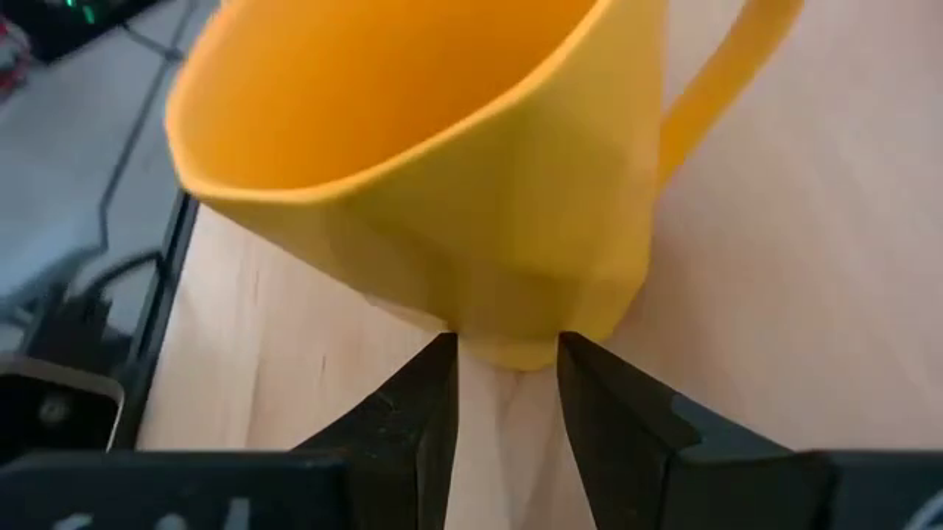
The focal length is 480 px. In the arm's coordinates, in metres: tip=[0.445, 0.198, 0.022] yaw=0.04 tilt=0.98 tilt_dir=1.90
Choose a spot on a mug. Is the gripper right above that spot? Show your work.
Mug: pixel (398, 189)
Where the gripper would land: (513, 348)
Offset right in the image ≈ 0.003 m
Offset up in the image ≈ -0.001 m
Image right, in the arm's axes = (cos(yaw), sin(yaw)) = (cos(0.04), sin(0.04)) = (0.999, 0.040)
Image up, in the arm's axes = (-sin(yaw), cos(yaw)) = (-0.040, 0.999)
Move = offset right · image right + offset up · image up = 0.003 · (0.999, 0.040) + (-0.001) · (-0.040, 0.999) = (0.003, -0.001) m
New position = tip + move = (0.445, 0.198) + (0.003, -0.001) = (0.448, 0.197) m
Distance to move = √(0.003² + (-0.001)²) = 0.003 m
Lined up (within 0.02 m)? 0.003 < 0.02, so yes
